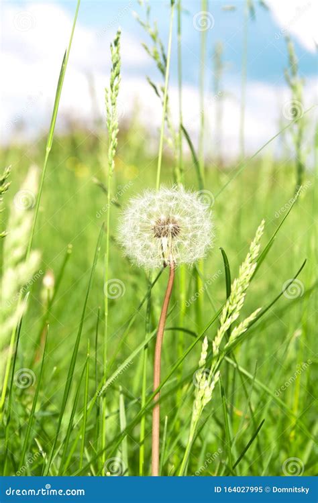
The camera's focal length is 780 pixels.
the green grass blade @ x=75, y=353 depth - 420 mm
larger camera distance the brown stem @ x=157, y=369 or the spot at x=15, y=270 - the brown stem @ x=157, y=369
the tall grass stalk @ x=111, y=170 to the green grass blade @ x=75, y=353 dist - 102 mm
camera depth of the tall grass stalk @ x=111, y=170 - 427 mm
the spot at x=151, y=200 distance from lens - 464 mm
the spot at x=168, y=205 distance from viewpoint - 458 mm
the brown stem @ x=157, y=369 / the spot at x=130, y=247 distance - 87 mm
